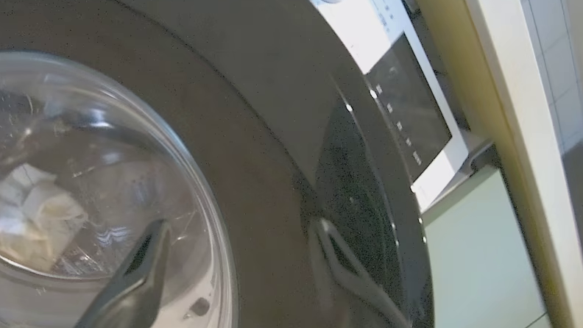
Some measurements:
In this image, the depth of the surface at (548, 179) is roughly 45 cm.
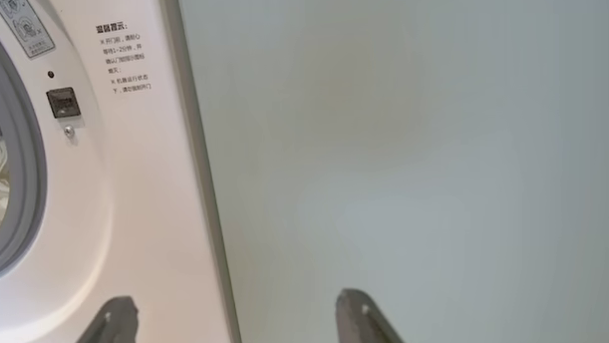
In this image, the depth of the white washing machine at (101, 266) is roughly 42 cm.
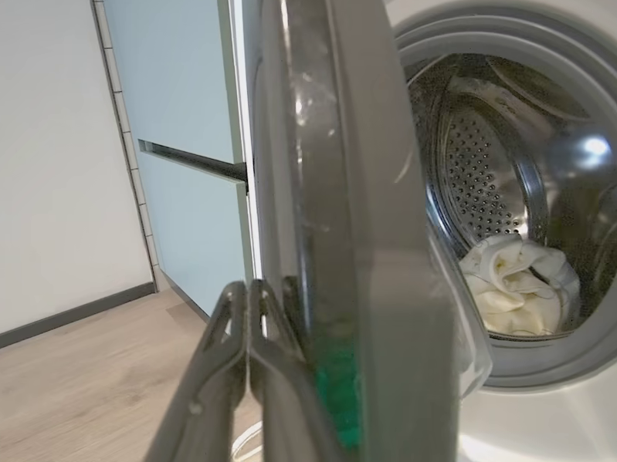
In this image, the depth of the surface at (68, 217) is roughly 101 cm.
